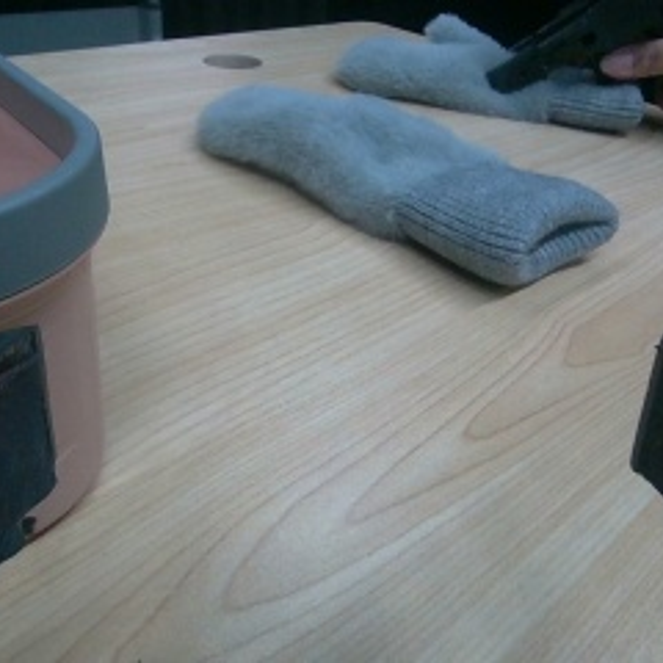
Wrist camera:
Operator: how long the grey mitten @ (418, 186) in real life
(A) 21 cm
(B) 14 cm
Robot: (A)
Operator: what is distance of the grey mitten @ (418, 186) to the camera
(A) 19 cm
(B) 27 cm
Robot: (B)
